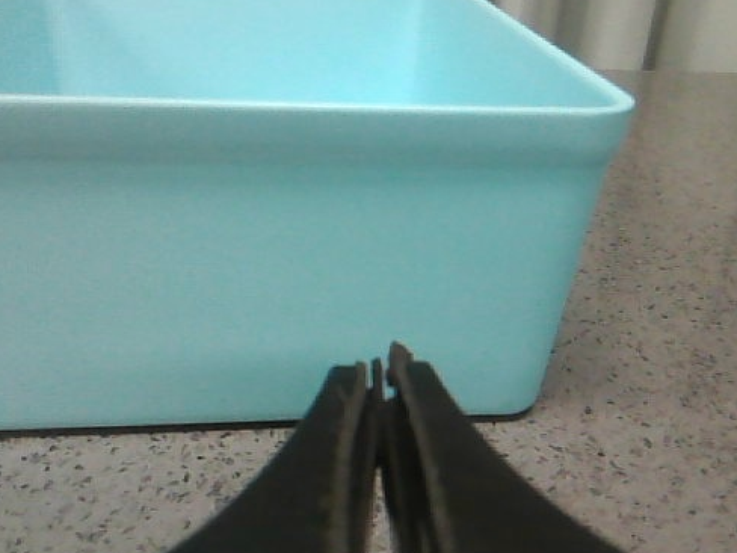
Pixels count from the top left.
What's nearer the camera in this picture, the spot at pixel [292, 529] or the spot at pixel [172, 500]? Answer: The spot at pixel [292, 529].
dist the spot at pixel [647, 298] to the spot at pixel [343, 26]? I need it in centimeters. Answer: 25.9 centimeters.
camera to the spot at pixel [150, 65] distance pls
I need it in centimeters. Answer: 45.9 centimeters.
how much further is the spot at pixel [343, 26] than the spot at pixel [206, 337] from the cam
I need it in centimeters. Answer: 25.3 centimeters.
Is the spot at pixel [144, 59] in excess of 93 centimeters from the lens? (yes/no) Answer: No.
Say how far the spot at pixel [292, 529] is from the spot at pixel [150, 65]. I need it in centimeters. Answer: 43.6 centimeters.
